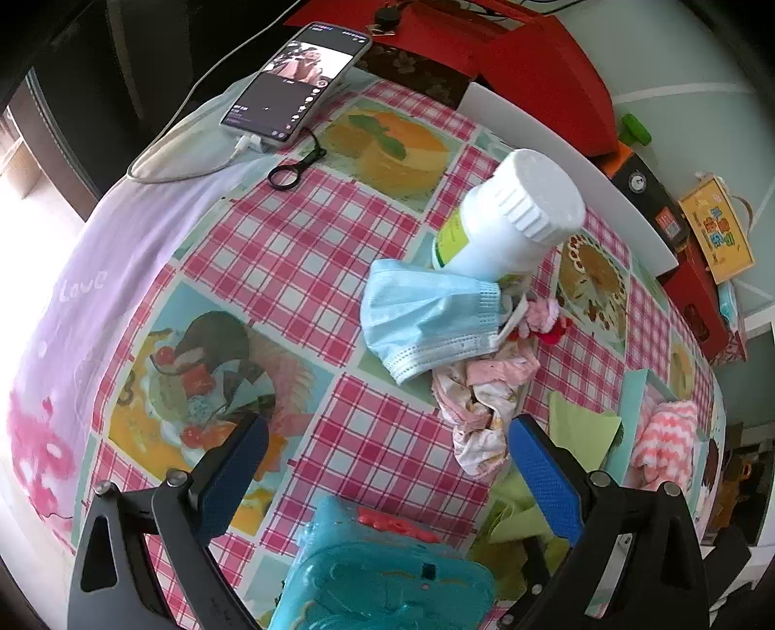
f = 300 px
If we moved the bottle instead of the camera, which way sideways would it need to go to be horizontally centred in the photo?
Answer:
left
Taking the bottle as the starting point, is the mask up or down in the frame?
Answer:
down
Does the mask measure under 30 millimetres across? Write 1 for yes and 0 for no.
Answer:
0
